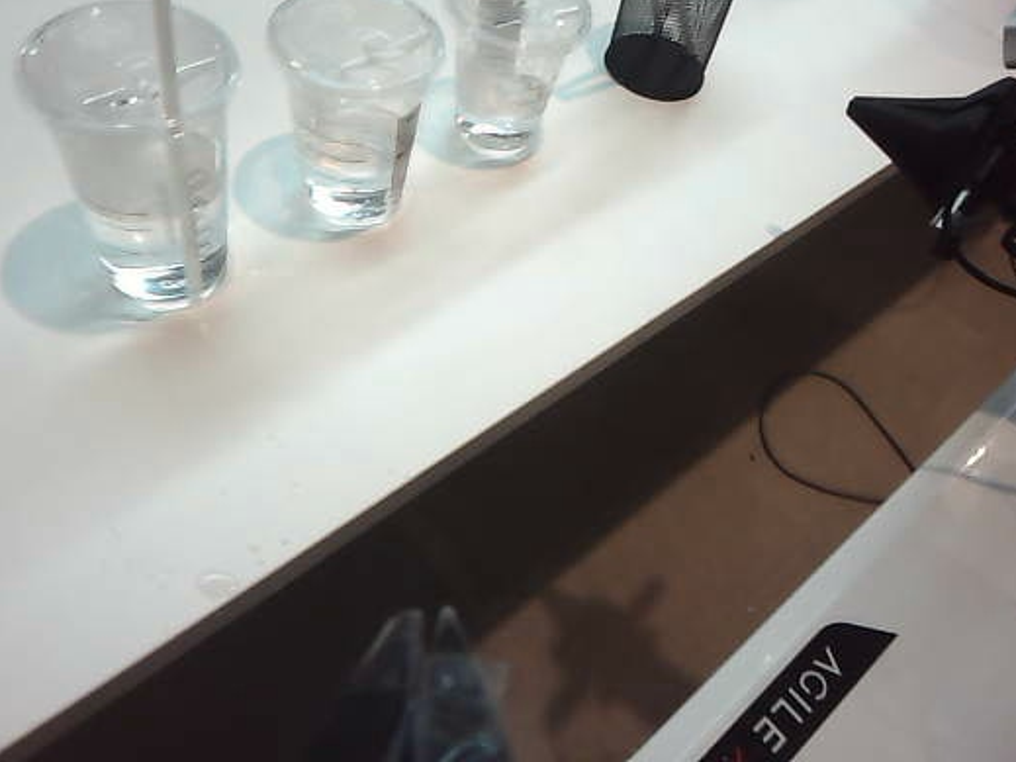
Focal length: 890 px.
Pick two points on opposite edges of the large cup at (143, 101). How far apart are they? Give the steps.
Physical size ≈ 16.1 cm
Endpoints: (101, 3), (220, 278)
Size in the image = sqrt((220 - 101)^2 + (278 - 3)^2) = 300 px
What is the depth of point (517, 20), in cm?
56.2
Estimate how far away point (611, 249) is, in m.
0.597
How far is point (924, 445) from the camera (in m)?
1.411
